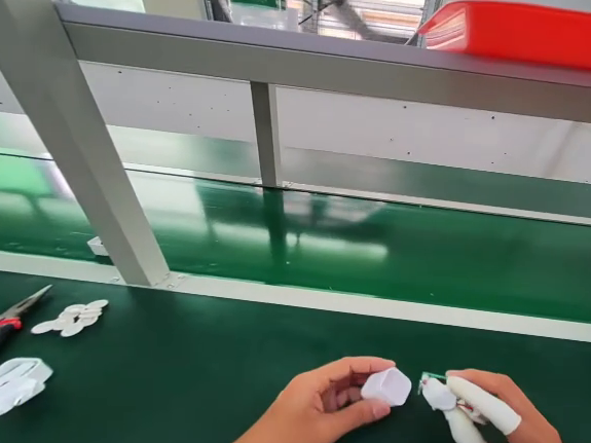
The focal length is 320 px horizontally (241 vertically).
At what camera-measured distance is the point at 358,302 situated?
1.613ft

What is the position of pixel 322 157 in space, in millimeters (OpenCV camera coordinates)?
(126, -393, 1528)

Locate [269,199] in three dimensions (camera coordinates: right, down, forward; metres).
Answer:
(-0.064, -0.081, 0.973)

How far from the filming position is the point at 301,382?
12.96 inches

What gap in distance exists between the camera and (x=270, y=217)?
1011 millimetres

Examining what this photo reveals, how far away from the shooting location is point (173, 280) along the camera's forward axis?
1.997 ft

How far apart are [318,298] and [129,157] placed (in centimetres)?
78.5

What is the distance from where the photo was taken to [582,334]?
38.6 centimetres

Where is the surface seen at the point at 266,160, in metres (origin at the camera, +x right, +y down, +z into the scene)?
(-0.065, -0.204, 0.864)

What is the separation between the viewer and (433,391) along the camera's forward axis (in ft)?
0.917

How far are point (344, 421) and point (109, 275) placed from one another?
0.481 metres

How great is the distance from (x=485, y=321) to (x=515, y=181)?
85.8 centimetres

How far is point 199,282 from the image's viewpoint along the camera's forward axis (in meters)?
0.591

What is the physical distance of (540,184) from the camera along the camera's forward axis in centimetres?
97.4

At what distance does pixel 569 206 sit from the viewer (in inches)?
38.75
